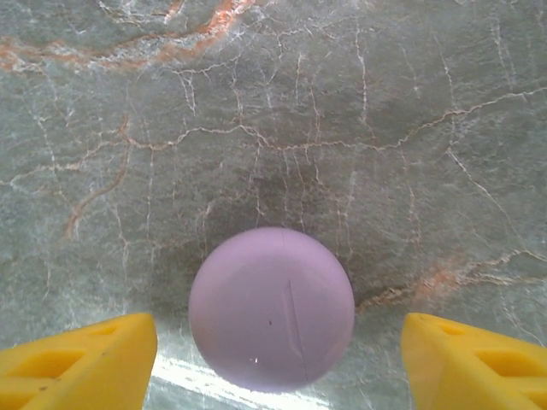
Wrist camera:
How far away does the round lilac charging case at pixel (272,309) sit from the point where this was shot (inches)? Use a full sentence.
From the viewpoint of this photo, the round lilac charging case at pixel (272,309) is 3.4 in away.

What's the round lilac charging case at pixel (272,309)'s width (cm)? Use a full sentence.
The estimated width of the round lilac charging case at pixel (272,309) is 4.6 cm.

